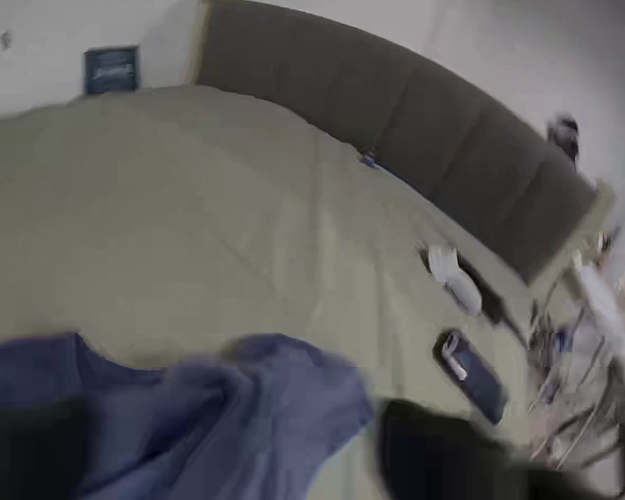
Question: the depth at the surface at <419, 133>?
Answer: Looks like 24.8 inches.

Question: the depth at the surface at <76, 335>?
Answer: Looks like 7.2 inches.

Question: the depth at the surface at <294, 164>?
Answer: Looks like 21.3 inches.

